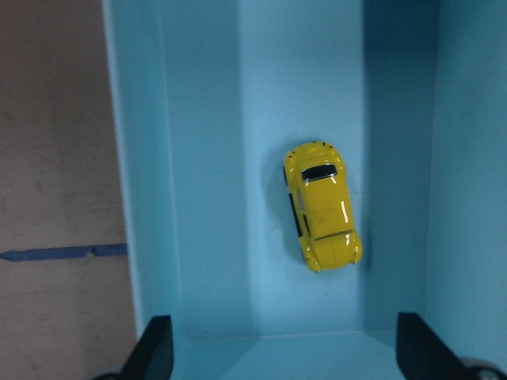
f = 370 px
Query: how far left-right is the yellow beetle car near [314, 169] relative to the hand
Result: 3.1 cm to the right or so.
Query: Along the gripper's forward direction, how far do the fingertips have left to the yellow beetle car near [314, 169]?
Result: I'd say 11.8 cm.
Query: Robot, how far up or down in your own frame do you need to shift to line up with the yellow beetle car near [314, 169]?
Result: A correction of 6.3 cm up.
